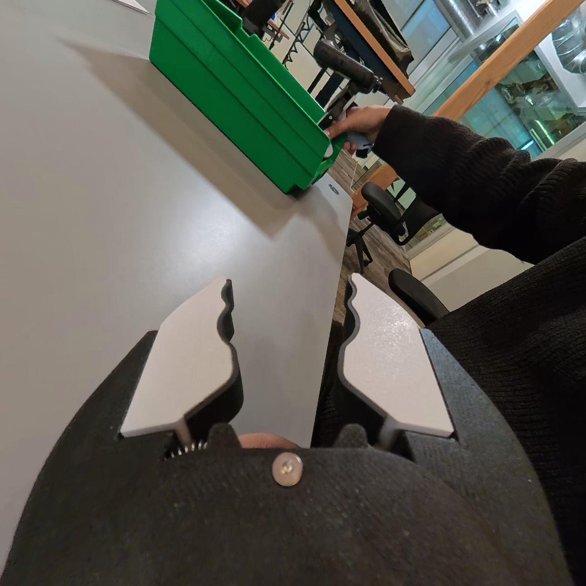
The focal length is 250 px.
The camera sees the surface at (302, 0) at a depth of 171.3 inches.
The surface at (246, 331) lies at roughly 7.9 inches from the camera.
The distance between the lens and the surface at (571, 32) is 100.9 inches.
